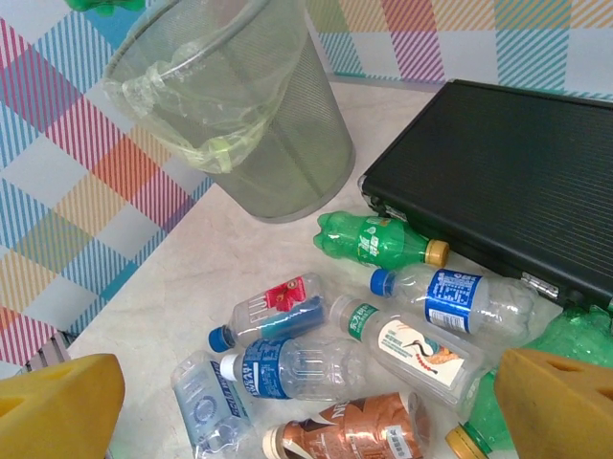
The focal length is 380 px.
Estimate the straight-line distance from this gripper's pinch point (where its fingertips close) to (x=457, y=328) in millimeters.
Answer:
302

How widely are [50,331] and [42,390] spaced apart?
0.759 meters

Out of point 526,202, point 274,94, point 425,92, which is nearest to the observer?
point 526,202

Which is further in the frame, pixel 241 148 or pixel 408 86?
pixel 408 86

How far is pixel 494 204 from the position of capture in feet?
1.227

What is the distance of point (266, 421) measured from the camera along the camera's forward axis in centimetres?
42.0

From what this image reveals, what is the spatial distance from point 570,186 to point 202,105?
0.366 metres

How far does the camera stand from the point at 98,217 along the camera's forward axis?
0.674 m

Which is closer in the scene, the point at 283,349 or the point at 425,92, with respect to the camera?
the point at 283,349

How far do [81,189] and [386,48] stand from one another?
0.579 meters

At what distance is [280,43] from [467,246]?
28.8 cm

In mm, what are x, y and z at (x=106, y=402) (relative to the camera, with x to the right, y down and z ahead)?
(-46, 40, 87)

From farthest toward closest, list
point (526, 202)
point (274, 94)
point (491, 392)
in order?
point (274, 94), point (526, 202), point (491, 392)

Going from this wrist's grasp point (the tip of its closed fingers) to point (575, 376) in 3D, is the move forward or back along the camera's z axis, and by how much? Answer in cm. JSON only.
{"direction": "back", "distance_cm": 1.9}

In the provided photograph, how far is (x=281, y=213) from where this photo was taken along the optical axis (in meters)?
0.569

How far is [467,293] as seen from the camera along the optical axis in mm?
344

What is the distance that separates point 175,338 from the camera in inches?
21.77

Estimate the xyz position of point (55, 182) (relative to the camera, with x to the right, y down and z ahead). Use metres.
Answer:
(-0.404, -0.080, 0.610)

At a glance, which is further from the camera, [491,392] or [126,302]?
[126,302]

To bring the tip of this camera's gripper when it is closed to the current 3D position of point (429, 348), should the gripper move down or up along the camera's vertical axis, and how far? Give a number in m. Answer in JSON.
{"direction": "down", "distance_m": 0.069}

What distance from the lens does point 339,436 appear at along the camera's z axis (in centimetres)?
32.5

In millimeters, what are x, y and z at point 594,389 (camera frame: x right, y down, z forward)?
(53, 29, 68)

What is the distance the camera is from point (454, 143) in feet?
1.448

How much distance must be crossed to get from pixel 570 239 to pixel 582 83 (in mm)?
286

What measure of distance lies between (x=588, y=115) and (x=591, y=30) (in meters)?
0.130

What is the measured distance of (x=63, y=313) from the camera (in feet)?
2.272

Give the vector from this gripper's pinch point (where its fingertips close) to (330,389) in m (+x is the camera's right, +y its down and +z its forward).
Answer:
(0.027, 0.119, 0.271)
